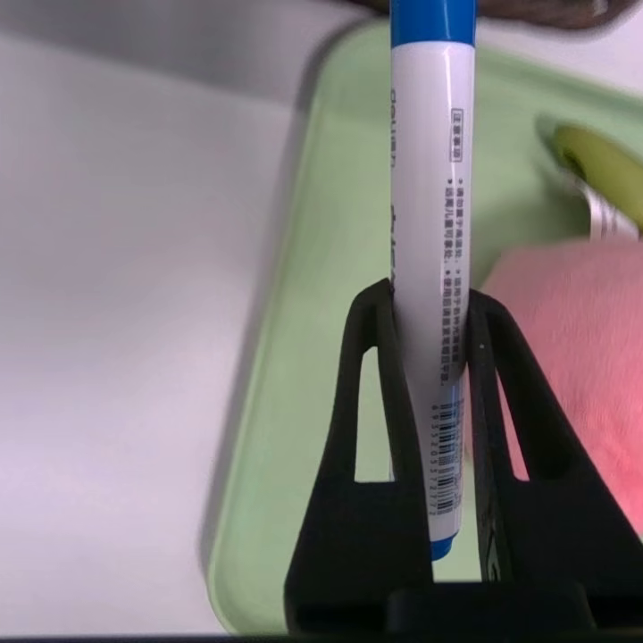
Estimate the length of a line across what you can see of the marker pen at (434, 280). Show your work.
True size ≈ 1.6 cm
Edges: (391, 280), (469, 280)
Size in the image = 469 - 391 = 78 px
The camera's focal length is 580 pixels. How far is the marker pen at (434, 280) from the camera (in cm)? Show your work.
Depth = focal length * true size / size in the image = 580 * 1.6 / 78 = 11.9 cm
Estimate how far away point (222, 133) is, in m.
0.243
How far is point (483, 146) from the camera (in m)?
0.256
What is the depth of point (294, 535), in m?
0.248
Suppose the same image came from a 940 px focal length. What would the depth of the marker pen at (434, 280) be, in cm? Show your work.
Depth = focal length * true size / size in the image = 940 * 1.6 / 78 = 19.3 cm
